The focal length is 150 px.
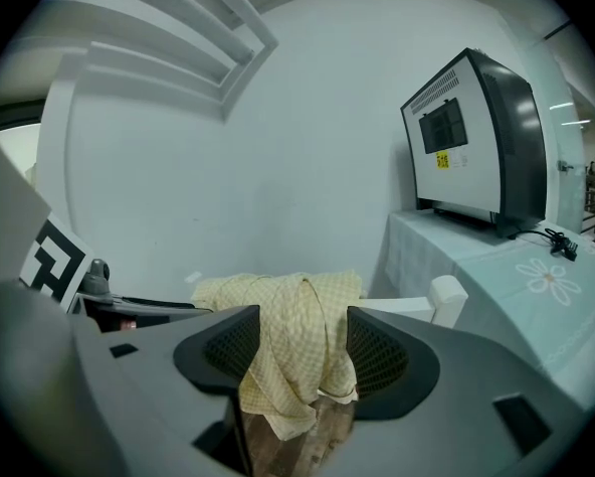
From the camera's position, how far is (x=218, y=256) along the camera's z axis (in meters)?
0.812

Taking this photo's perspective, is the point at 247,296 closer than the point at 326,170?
Yes

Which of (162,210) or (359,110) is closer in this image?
(162,210)

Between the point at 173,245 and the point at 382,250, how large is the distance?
1088 mm

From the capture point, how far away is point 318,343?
0.351 ft

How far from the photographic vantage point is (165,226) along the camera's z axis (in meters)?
0.554

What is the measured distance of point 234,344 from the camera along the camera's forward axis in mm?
66

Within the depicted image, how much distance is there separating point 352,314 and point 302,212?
0.849 meters

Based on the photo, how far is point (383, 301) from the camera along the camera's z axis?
0.125m

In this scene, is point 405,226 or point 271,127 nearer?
point 405,226

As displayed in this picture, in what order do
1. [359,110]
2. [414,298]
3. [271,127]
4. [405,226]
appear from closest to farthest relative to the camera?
[414,298] → [405,226] → [359,110] → [271,127]

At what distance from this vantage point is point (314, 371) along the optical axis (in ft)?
0.360

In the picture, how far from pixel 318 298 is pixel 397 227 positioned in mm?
662

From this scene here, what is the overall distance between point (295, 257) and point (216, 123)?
109.5cm

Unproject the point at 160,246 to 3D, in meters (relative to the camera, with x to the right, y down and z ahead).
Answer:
(-0.595, 0.037, 0.528)

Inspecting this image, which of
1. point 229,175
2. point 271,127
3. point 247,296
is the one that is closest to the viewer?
point 247,296

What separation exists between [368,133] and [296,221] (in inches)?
25.45

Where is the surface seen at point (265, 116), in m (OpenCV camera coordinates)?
(-0.201, -0.758, 0.774)

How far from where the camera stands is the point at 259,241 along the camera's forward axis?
3.554 ft

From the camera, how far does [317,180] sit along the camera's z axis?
81.6 cm

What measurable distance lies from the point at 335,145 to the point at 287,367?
888mm

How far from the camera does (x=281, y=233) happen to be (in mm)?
1006

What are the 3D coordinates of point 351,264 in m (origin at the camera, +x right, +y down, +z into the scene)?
(0.334, 0.161, 0.906)
